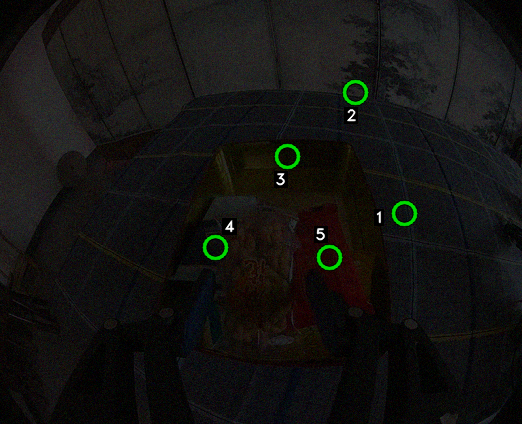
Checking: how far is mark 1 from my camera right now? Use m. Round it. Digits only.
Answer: 0.21
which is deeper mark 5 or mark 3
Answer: mark 3
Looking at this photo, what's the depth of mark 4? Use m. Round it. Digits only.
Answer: 0.14
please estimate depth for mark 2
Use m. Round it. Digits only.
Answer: 0.74
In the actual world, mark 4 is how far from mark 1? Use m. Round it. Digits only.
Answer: 0.22
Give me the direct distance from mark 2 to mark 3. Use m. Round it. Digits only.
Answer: 0.84
